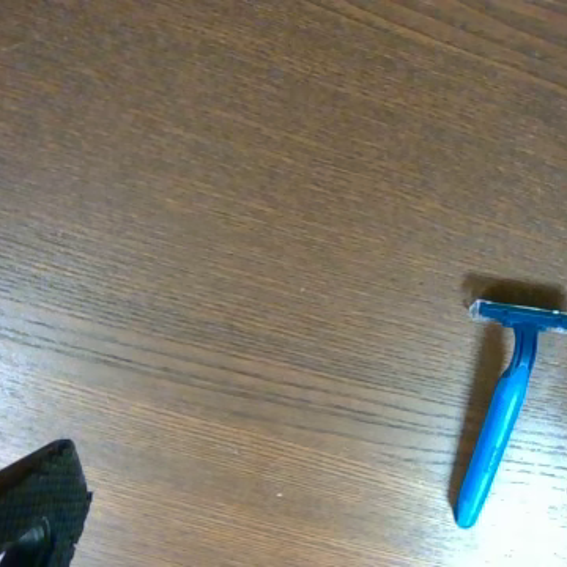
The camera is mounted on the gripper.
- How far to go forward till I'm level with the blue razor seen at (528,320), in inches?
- 4.2 in
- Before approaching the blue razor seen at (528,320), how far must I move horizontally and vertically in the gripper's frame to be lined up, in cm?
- right by 7.8 cm and down by 3.0 cm
